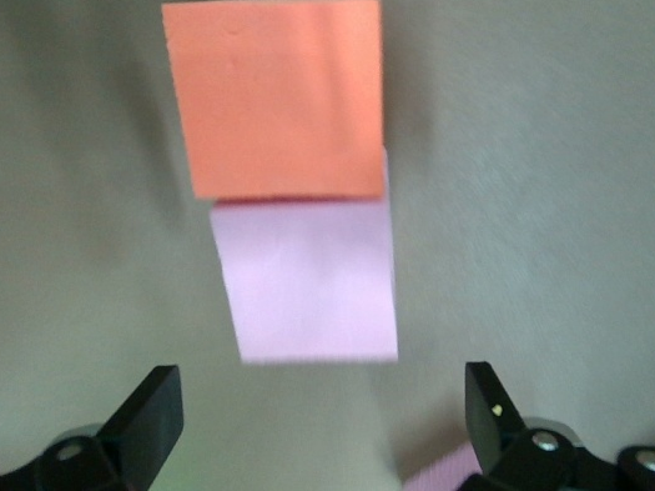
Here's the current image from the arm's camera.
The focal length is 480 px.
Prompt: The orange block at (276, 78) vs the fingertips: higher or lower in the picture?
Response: Higher

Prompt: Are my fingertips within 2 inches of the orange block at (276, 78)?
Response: No

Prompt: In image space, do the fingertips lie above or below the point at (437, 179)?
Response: Below

